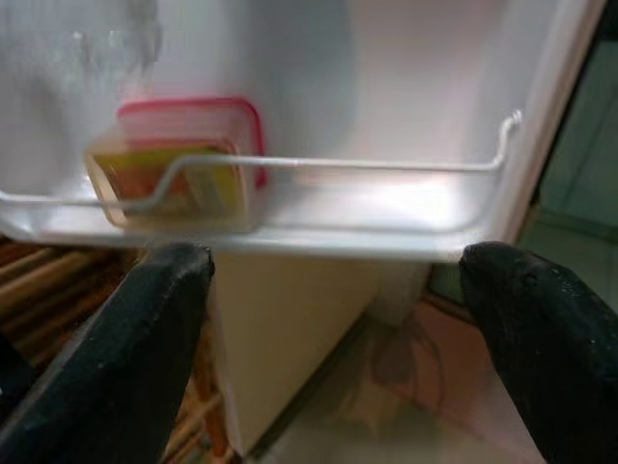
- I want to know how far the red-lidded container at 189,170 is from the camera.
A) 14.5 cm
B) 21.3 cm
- B
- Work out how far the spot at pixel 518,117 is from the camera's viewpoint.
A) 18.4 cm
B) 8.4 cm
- A
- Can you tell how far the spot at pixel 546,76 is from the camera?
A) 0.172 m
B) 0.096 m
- A
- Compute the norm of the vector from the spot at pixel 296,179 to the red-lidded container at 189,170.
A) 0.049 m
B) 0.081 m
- B
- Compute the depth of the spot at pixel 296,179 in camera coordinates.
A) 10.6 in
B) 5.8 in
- A
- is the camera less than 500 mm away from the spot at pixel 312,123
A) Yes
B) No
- A
